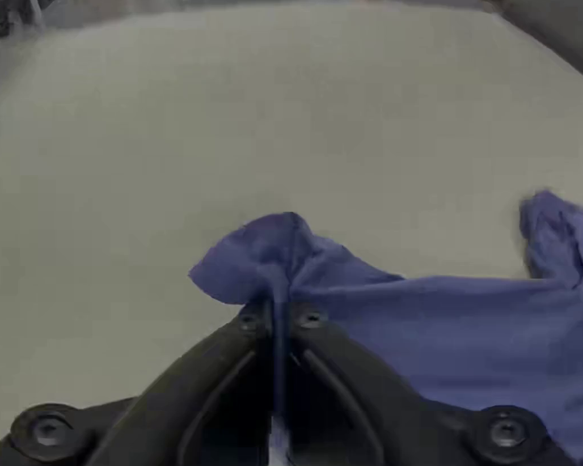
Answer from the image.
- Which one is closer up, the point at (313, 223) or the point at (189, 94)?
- The point at (313, 223).
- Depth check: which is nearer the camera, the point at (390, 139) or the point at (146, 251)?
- The point at (146, 251).
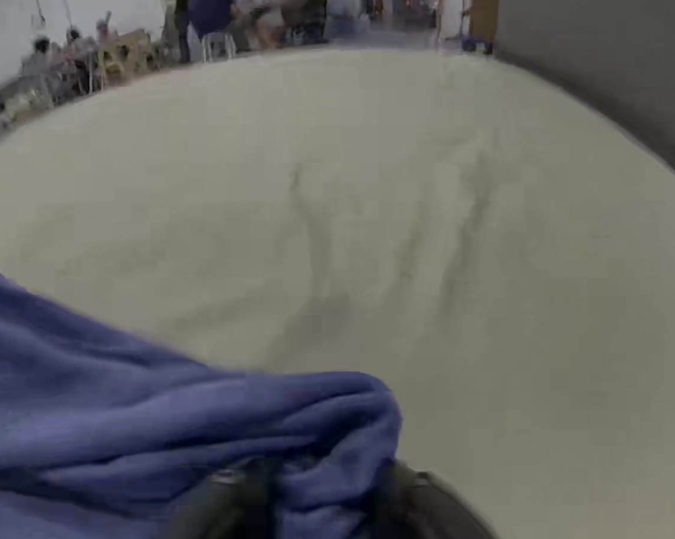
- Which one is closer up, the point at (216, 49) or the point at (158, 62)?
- The point at (216, 49).
